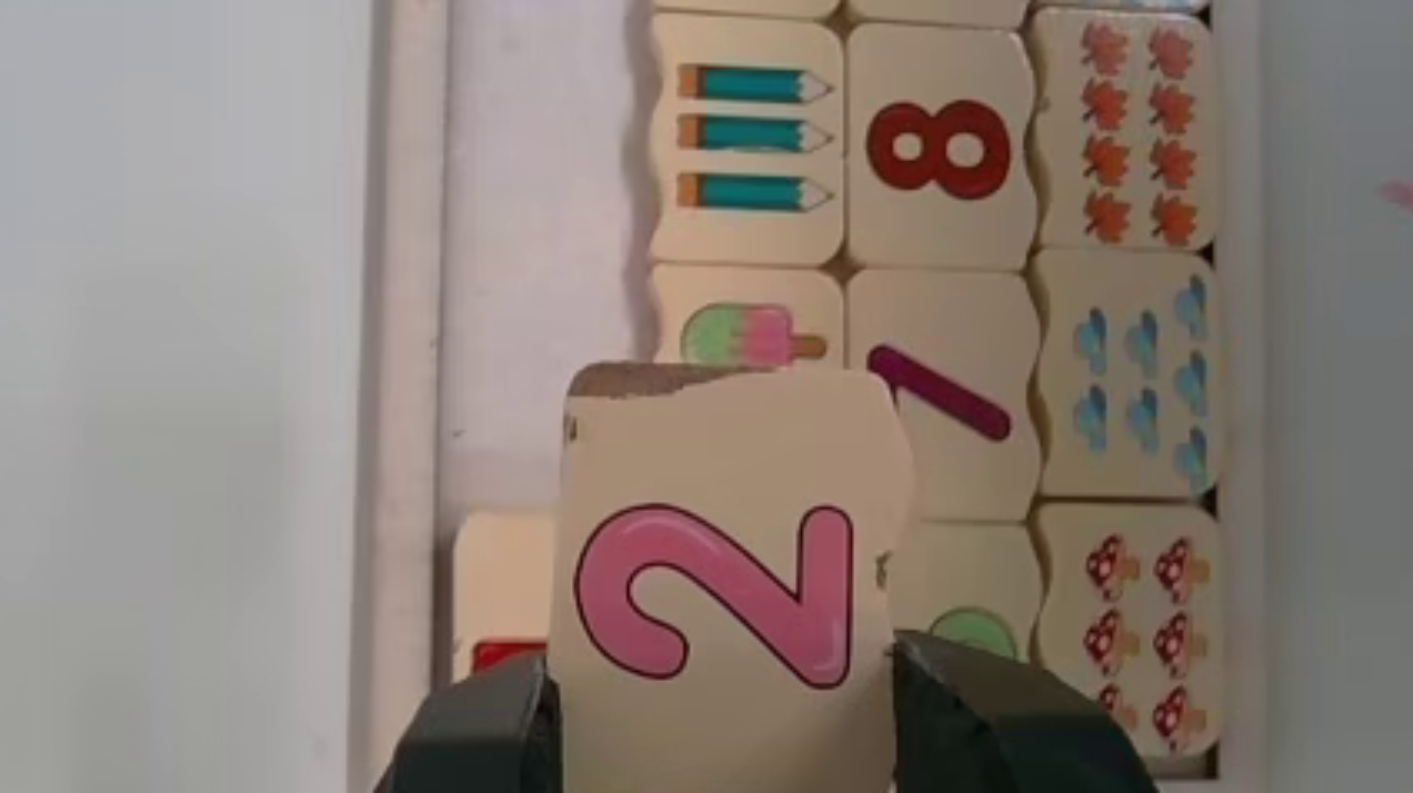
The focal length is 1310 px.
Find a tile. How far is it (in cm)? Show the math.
Position in the image: (728, 514)
Endpoints: (557, 580), (883, 598)
Size in pixels = √((883 − 557)² + (598 − 580)²) = 326 px
Physical size ≈ 2.4 cm
Distance from the camera = focal length × physical size / size in pixels = 1310 × 2.4 / 326 = 9.6 cm
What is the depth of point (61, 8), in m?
0.177
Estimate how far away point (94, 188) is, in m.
0.176
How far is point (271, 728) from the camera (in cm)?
17.6
